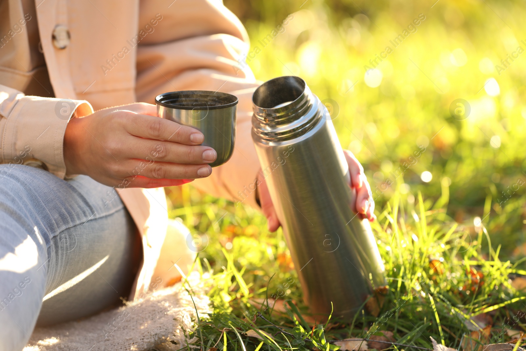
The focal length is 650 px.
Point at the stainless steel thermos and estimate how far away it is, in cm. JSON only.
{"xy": [315, 198], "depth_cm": 55.2}
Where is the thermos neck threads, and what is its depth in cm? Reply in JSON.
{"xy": [284, 109], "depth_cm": 51.7}
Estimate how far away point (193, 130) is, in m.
0.477
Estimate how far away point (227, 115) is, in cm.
48.7
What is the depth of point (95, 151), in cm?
50.5
